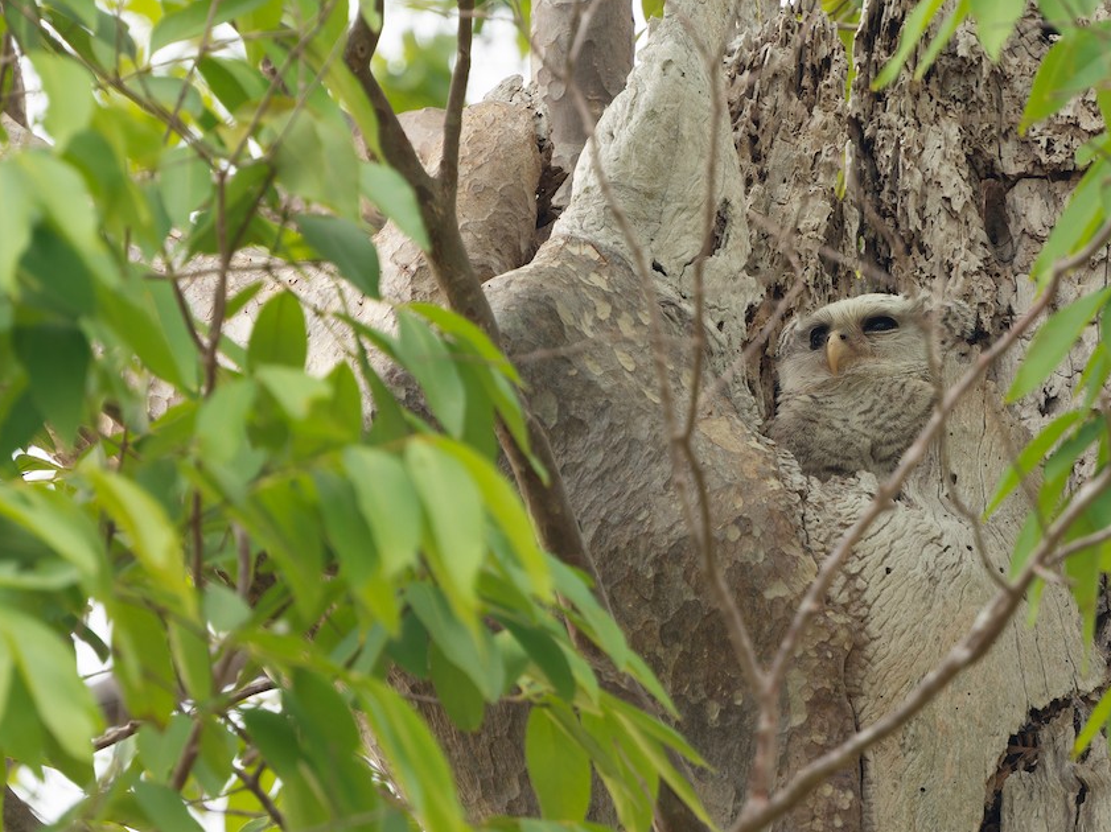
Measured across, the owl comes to 17cm.
